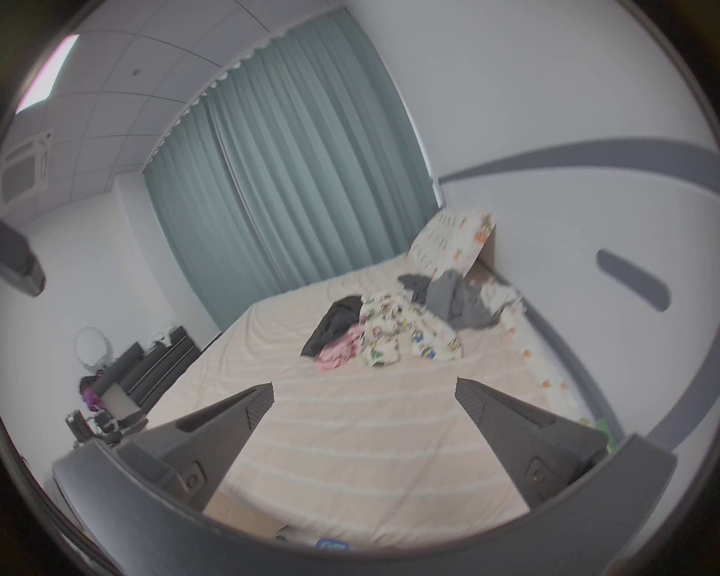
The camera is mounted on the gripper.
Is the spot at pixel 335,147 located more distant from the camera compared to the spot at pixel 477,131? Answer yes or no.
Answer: yes
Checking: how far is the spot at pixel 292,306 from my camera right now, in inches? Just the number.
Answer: 53.5
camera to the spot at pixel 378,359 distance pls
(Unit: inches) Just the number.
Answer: 23.2
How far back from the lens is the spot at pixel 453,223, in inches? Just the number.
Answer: 30.4
